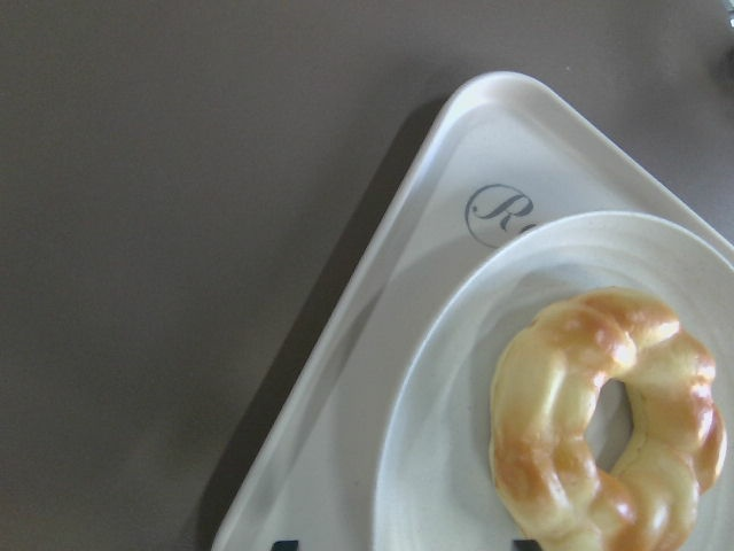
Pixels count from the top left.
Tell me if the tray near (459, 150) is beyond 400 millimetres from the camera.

nope

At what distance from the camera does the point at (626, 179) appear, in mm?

232 millimetres

